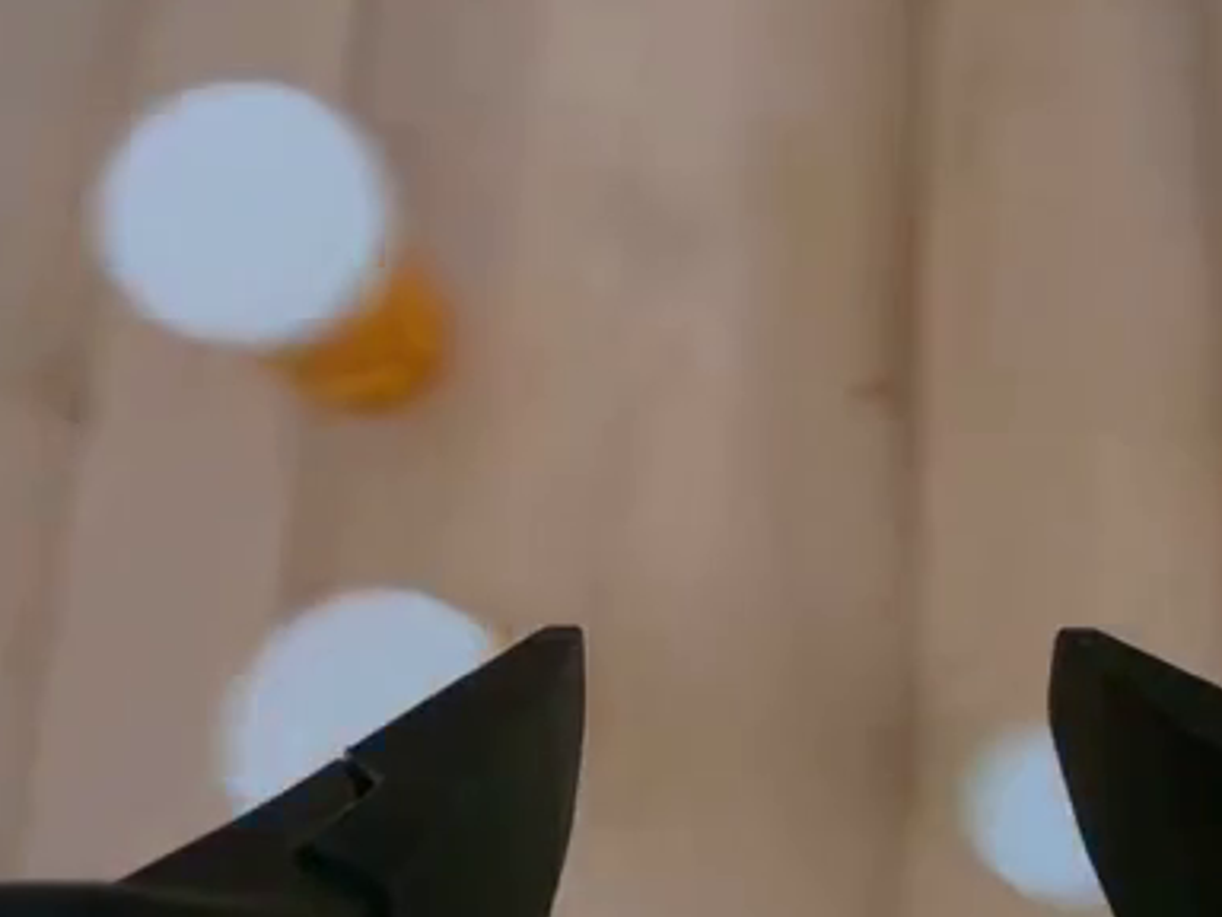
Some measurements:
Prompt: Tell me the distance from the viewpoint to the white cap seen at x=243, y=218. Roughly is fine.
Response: 16 centimeters

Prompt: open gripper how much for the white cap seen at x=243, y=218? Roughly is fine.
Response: 5 centimeters

